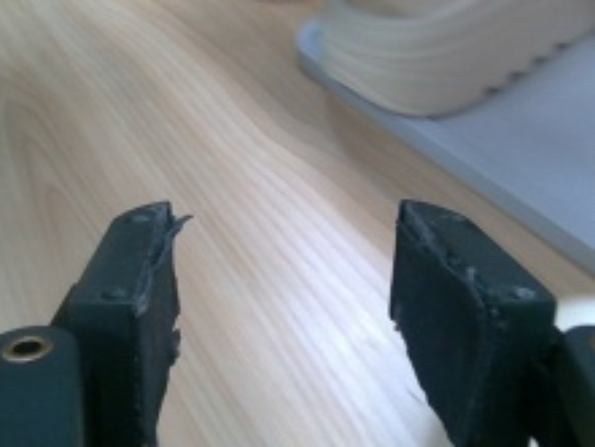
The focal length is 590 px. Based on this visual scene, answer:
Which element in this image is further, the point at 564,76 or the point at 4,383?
the point at 564,76

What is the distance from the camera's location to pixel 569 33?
0.291 meters

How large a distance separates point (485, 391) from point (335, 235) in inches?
7.13

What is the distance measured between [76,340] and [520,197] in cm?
21.5

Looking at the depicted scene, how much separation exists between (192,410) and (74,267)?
0.093m

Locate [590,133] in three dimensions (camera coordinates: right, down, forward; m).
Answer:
(0.125, -0.039, 0.265)

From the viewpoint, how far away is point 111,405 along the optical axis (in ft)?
0.238

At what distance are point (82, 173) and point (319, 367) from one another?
0.538ft

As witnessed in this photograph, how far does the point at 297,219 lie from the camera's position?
264mm

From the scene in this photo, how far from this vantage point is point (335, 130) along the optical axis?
0.296 m

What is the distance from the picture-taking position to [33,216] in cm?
28.3

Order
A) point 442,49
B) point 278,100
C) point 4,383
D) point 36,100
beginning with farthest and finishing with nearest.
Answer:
point 36,100 > point 278,100 > point 442,49 > point 4,383

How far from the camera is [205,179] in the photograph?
285 millimetres

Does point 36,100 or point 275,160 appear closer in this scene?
point 275,160

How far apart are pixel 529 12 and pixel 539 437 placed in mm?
232

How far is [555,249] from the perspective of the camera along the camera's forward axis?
0.242 meters

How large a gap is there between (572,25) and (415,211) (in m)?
0.237

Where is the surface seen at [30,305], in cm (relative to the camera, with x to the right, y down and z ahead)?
(-11.9, 3.7, 25.1)

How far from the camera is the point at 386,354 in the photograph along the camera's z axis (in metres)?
0.222

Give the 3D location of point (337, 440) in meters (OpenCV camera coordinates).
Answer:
(0.013, 0.074, 0.204)

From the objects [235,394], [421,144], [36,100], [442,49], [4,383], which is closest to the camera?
[4,383]

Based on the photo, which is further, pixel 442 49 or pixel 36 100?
pixel 36 100

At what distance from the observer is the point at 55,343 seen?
6.7 cm
